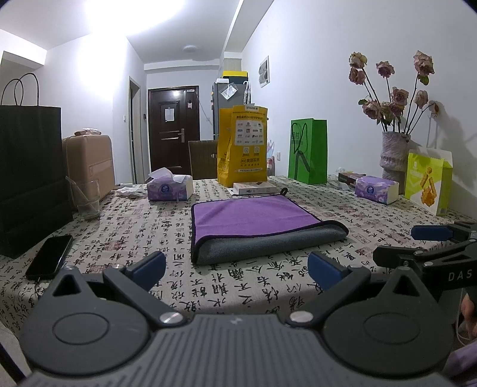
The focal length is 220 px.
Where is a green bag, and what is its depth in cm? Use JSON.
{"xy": [309, 139], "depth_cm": 83.2}
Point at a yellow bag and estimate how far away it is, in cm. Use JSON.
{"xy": [242, 125], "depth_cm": 76.5}
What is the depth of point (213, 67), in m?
4.283
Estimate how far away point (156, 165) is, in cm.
472.3
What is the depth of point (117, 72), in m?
2.465
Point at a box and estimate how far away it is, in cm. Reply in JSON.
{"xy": [380, 190], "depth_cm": 59.3}
